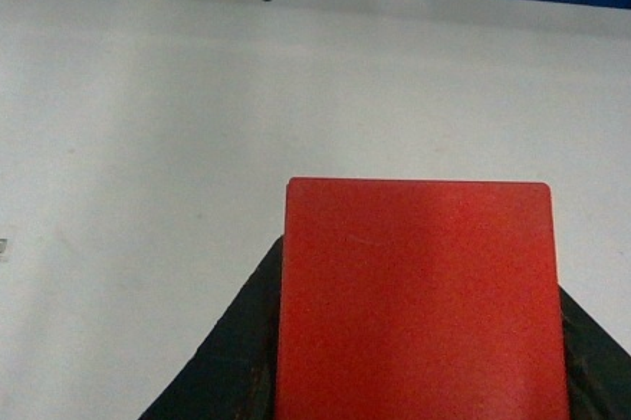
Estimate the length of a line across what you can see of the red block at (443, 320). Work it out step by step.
Real span ≈ 3.6 cm
Edges: (281, 320), (559, 320)
Span in the image = 559 - 281 = 278 px
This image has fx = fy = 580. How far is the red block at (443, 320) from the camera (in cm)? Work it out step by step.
Depth = focal length · real span / span in the image = 580 · 3.6 / 278 = 7.5 cm
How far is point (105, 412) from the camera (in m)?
0.250
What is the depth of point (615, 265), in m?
0.325
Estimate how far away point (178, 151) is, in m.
0.337
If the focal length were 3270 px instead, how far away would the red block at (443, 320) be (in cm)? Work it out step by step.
Depth = focal length · real span / span in the image = 3270 · 3.6 / 278 = 42.3 cm
